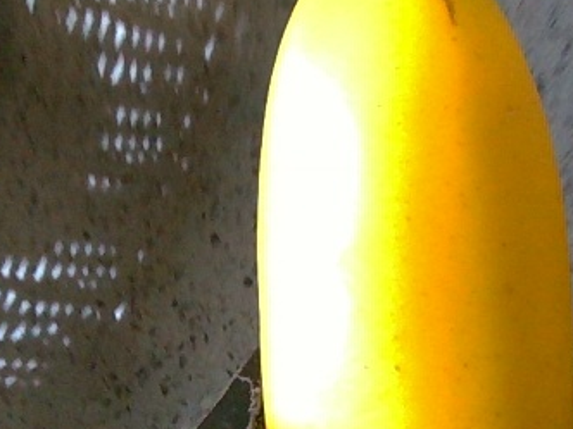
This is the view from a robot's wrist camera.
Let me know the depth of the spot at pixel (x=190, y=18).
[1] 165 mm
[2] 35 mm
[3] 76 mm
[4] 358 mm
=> 1
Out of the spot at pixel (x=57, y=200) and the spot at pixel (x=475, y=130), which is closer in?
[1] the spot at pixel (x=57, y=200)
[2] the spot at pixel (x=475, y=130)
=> 2
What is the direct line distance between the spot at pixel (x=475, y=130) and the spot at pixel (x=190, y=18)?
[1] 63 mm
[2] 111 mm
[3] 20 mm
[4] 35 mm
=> 2
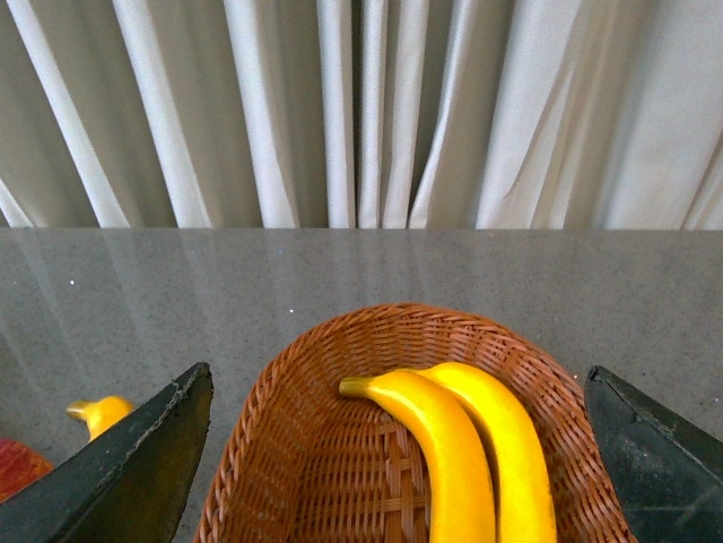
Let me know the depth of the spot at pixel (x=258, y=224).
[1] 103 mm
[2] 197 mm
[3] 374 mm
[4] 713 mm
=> 4
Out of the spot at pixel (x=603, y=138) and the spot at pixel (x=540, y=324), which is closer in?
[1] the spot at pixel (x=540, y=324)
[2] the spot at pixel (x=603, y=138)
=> 1
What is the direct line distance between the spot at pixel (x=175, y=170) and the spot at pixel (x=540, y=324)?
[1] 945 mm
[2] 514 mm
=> 2
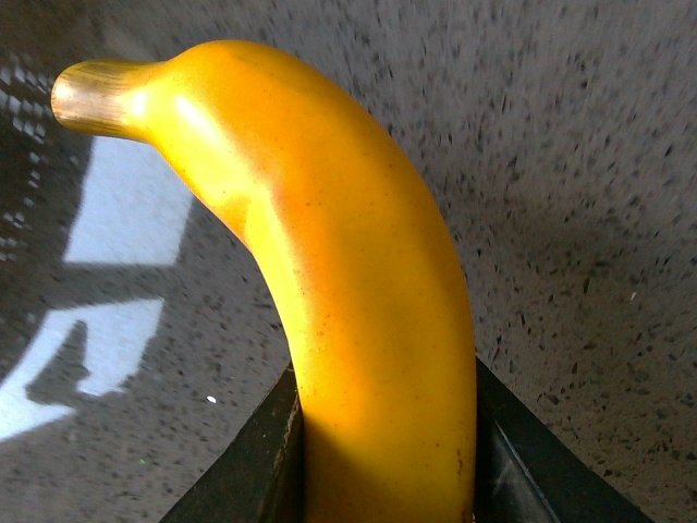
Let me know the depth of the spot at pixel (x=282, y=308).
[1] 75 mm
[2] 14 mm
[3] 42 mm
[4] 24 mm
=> 1
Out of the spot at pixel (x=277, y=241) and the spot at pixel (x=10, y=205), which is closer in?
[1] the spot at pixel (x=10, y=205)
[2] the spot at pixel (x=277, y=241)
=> 2
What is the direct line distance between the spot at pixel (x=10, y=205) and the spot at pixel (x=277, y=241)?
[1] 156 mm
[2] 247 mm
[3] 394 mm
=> 1
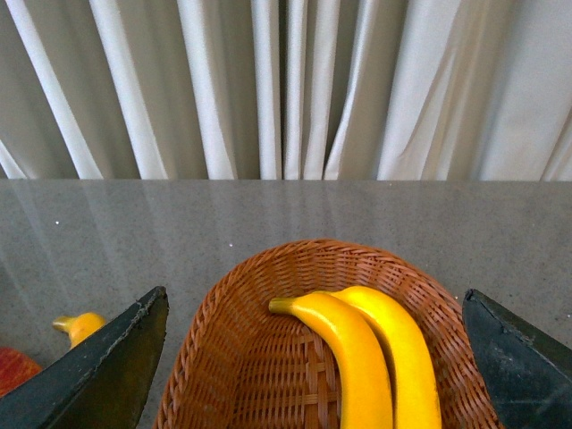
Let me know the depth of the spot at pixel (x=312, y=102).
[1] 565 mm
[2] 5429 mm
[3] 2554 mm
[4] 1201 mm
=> 1
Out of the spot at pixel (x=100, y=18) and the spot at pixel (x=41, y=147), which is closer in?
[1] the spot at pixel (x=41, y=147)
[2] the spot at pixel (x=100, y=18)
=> 2
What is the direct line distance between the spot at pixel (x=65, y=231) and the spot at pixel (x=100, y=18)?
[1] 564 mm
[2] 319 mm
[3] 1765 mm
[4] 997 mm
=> 2
